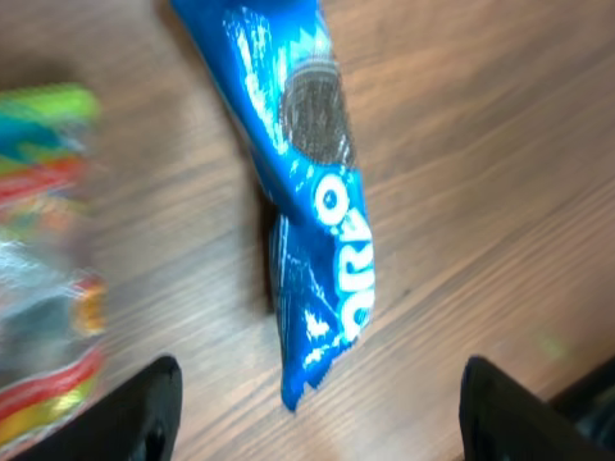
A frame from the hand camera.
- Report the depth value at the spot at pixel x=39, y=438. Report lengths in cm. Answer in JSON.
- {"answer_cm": 14.9}
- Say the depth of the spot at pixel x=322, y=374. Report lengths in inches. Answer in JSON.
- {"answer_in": 7.7}
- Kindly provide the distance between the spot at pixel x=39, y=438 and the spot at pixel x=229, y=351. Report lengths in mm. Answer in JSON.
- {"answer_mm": 93}
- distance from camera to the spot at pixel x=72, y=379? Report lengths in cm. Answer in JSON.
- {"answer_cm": 16.0}
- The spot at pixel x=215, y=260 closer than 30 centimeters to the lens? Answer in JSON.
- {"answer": true}
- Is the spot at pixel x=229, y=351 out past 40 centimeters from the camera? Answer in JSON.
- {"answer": false}
